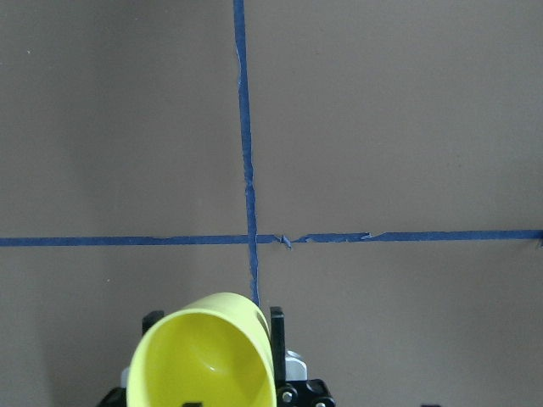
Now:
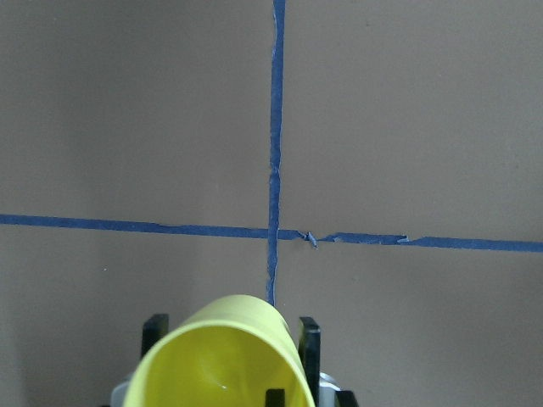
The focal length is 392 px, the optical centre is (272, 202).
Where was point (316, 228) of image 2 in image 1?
[289, 231]
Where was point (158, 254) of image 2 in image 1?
[153, 264]
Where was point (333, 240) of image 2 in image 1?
[305, 241]
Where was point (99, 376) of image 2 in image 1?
[110, 376]
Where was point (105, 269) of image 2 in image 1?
[109, 280]
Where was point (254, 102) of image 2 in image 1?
[226, 126]
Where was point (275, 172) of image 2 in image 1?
[249, 185]
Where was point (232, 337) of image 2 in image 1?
[206, 325]
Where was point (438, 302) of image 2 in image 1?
[403, 289]
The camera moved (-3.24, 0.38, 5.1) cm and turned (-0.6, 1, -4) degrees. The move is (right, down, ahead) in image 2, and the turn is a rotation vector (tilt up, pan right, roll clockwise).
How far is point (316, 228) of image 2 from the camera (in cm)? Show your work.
In image 1: (289, 231)
Lens distortion: small
Corrected for the turn = (289, 231) rotated by (0.6, -1, 4) degrees = (280, 228)
Shift in x = 280 - 316 = -36 px
Pixels from centre = 280 - 272 = 8 px
Depth = (focal length * move right - pixels from centre * move ahead) / shift = (392 * (-3.24) - 8 * 5.1) / (-36) = (-1270.08 - 40.8) / (-36) = -1310.88 / (-36) = 36.4 cm
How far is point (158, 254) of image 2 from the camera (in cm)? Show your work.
In image 1: (153, 264)
Lens distortion: small
Corrected for the turn = (153, 264) rotated by (0.6, -1, 4) degrees = (142, 251)
Shift in x = 142 - 158 = -16 px
Pixels from centre = 142 - 272 = -130 px
Depth = (focal length * move right - pixels from centre * move ahead) / shift = (392 * (-3.24) - (-130) * 5.1) / (-16) = (-1270.08 - (-663)) / (-16) = -607.08 / (-16) = 37.9 cm
